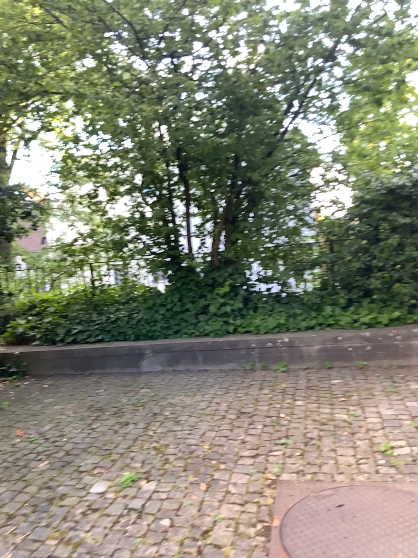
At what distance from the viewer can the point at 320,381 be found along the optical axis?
167 inches

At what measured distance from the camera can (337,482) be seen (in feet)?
8.30

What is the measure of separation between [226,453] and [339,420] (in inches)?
36.0

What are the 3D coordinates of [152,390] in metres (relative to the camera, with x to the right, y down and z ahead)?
(-0.53, 1.11, 4.36)

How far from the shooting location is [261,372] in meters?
4.70

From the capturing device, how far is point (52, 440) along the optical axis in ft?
11.0

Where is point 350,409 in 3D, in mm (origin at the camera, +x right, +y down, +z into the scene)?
(1089, 1045, 3514)

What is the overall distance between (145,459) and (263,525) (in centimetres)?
101

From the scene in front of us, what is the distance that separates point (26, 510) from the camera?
95.4 inches

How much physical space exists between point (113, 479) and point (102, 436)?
2.29 ft

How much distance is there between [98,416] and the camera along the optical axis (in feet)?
12.4

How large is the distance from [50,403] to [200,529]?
245 cm

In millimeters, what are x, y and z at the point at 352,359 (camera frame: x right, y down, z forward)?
(1433, 859, 4555)

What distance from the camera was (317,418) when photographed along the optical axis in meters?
3.42

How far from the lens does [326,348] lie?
4734 mm

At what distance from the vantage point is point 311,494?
2.42m
